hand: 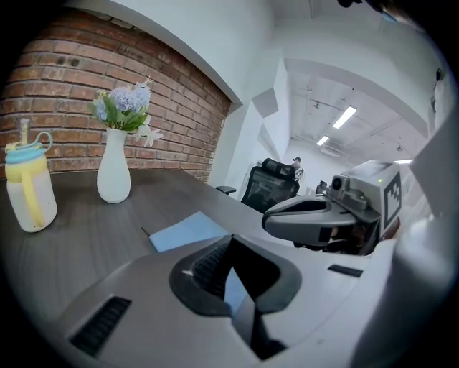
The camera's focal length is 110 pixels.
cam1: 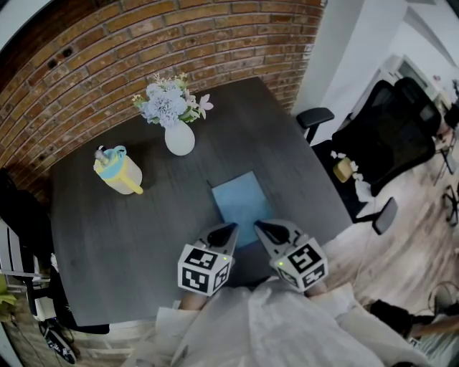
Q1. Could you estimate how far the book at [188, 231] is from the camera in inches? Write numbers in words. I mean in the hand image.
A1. ten inches

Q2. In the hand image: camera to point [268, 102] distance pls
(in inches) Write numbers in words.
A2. thirty-five inches

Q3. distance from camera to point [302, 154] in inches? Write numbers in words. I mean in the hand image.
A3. one hundred sixty-three inches

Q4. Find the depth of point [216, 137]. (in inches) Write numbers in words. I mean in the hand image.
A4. thirty-seven inches

